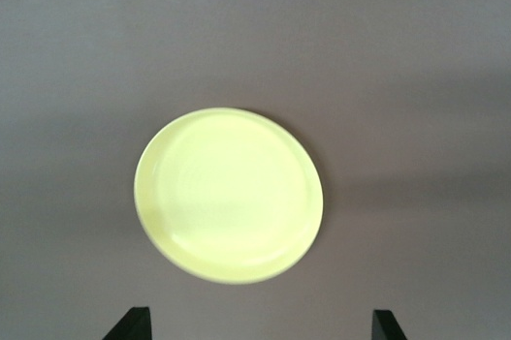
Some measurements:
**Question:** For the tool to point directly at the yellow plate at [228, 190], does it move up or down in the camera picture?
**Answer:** up

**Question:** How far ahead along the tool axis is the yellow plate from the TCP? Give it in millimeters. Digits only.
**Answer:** 214

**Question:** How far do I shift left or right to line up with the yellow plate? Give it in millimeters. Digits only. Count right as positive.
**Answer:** -49

